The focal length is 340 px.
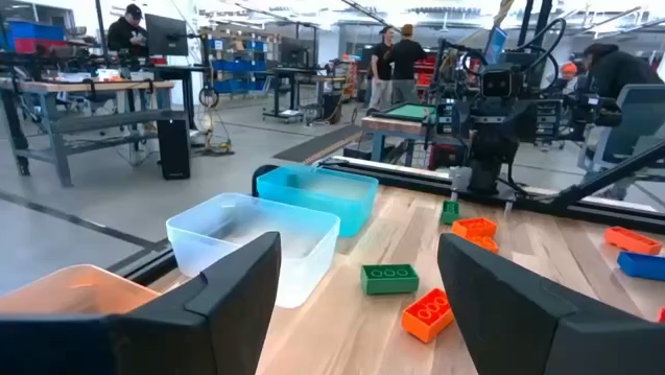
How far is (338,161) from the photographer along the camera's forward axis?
87.3 cm

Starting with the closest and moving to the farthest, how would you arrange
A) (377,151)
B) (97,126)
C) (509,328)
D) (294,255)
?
(509,328)
(294,255)
(377,151)
(97,126)

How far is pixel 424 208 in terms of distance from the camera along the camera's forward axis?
0.649 metres

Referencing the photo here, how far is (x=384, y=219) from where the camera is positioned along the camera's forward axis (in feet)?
1.944

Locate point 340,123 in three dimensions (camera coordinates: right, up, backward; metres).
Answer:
(0.123, 0.921, -4.907)

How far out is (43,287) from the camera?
285mm

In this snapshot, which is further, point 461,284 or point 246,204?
point 246,204

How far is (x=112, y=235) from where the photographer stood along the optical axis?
83.48 inches

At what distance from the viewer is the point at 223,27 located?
4.477 metres

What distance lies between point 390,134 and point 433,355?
134.6cm

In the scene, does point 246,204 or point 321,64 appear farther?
point 321,64

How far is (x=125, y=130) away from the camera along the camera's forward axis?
147.90 inches

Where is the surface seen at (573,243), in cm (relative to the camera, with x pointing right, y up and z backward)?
(39.5, -9.2, -54.3)

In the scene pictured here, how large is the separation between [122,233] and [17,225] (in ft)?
2.280

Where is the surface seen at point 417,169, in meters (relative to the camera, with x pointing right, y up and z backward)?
(0.212, 0.044, -0.845)

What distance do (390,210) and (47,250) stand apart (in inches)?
86.18

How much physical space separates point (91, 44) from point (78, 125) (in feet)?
2.915

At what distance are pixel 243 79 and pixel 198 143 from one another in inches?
52.09

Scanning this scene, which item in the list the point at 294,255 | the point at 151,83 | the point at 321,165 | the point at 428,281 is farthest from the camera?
the point at 151,83

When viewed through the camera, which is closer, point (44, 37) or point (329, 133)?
point (44, 37)

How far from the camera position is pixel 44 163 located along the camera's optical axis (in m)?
3.309

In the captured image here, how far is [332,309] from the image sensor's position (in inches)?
14.42

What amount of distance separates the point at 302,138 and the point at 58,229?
2813 mm
